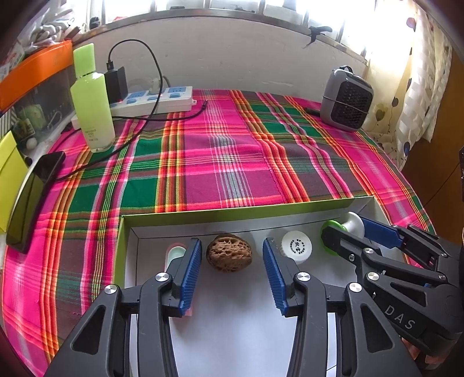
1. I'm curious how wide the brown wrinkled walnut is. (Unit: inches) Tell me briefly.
Just about 1.1 inches.
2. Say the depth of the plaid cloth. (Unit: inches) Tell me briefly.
The camera is 8.7 inches from the plaid cloth.
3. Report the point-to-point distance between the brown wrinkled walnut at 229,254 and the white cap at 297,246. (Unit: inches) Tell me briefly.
Straight line: 2.1 inches.
